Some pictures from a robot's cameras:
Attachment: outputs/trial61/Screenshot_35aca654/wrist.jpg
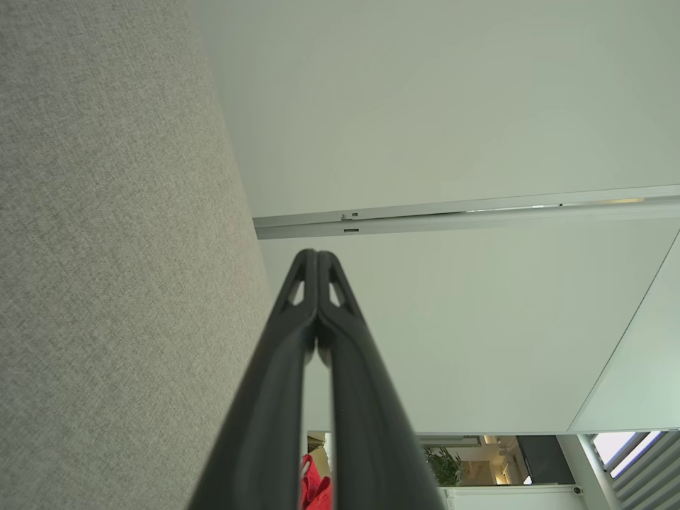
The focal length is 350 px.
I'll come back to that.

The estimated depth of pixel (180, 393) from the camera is 21 centimeters.
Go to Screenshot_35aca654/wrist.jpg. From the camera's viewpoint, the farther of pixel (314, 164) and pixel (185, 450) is pixel (314, 164).
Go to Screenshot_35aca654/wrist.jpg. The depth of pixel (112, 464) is 15 centimeters.
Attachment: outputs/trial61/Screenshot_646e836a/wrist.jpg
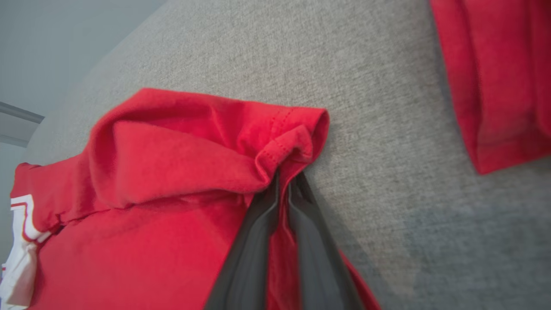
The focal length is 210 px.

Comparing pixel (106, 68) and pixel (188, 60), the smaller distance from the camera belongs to pixel (188, 60).
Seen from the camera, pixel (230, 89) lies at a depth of 13 centimeters.
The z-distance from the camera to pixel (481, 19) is 5 centimeters.
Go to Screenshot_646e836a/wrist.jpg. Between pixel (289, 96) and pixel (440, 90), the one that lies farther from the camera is pixel (289, 96).
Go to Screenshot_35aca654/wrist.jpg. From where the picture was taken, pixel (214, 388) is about 26 centimeters away.
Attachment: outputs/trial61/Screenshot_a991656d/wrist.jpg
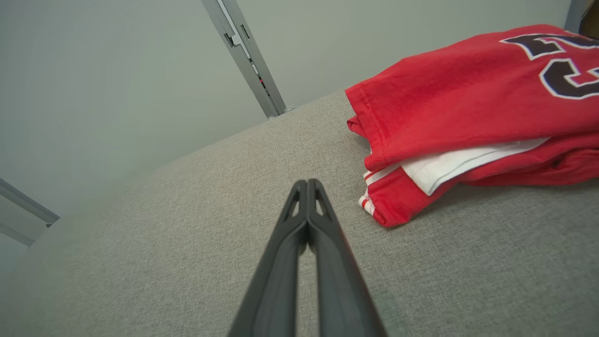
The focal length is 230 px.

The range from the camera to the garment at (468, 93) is 18 centimeters.
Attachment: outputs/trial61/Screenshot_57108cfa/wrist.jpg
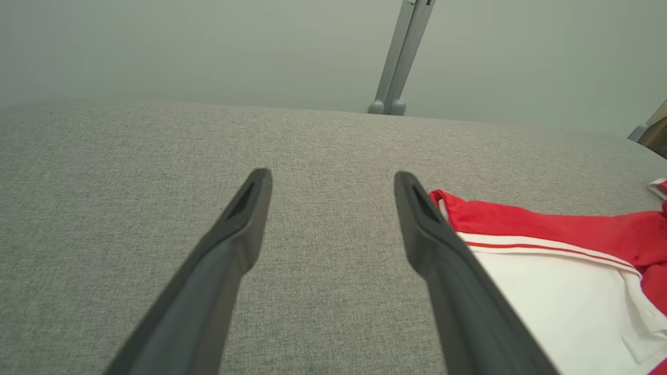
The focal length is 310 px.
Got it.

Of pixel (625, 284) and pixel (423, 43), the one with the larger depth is pixel (423, 43).
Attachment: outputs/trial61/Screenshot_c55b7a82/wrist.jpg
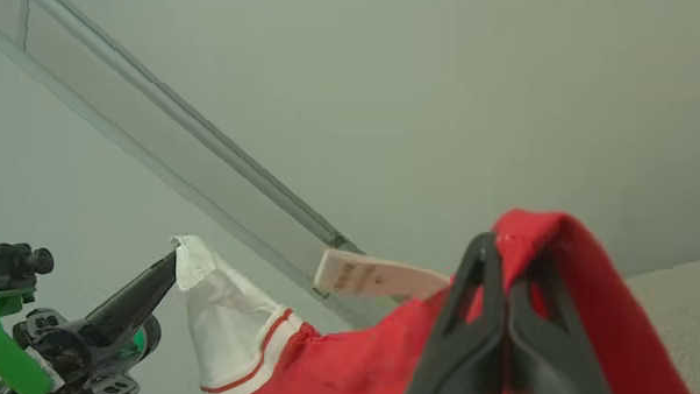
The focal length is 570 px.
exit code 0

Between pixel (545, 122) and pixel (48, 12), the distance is 89 centimeters.
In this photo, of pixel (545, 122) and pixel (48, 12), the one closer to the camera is pixel (545, 122).
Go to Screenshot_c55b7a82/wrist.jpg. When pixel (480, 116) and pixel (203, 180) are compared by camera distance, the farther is pixel (203, 180).
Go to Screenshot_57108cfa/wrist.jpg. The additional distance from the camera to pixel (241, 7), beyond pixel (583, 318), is 25 centimeters.
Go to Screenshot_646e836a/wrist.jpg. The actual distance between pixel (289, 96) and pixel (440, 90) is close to 6 centimeters.
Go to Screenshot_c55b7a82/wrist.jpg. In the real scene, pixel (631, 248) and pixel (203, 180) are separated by 83 centimeters, point to point.
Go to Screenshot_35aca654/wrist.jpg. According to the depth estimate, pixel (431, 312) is 85 centimeters from the camera.
